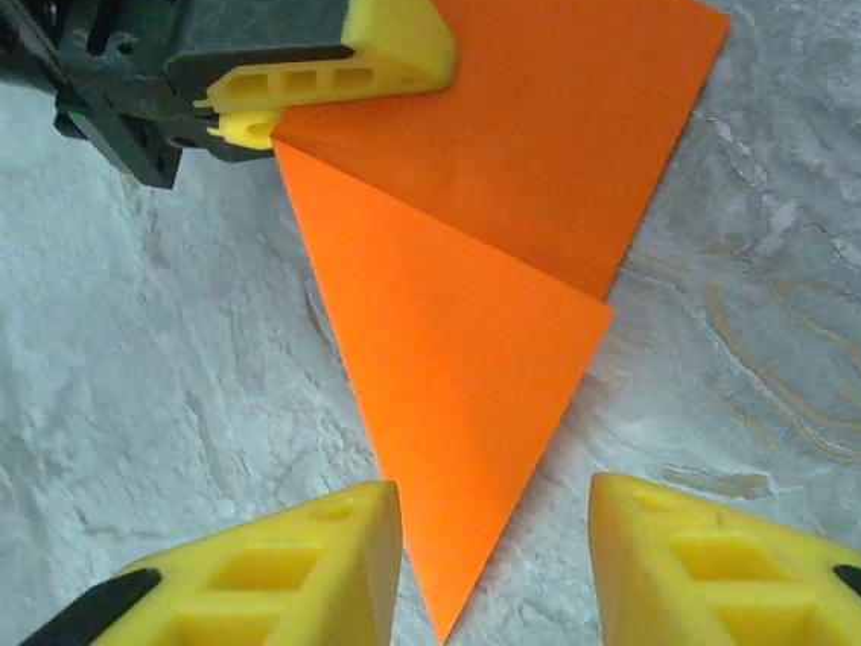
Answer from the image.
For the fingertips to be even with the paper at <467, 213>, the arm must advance 8.0 centimetres.
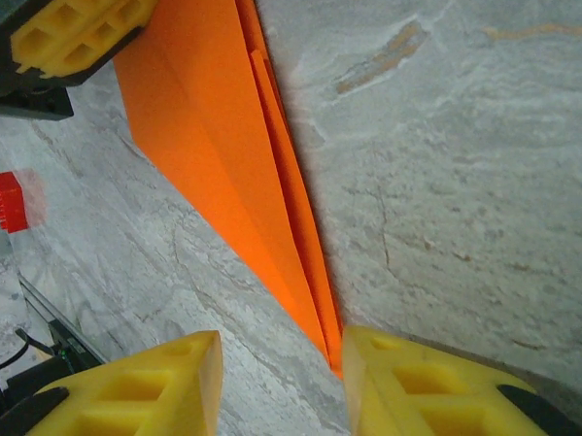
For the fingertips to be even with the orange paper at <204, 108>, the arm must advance 6.2 centimetres.
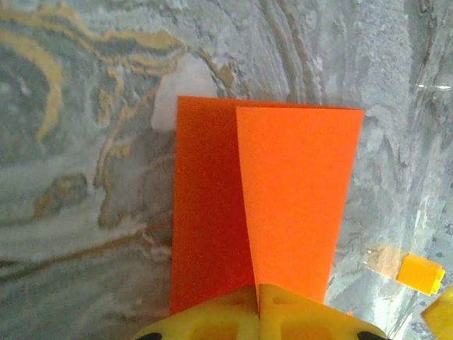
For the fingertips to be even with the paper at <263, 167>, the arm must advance 2.1 centimetres.
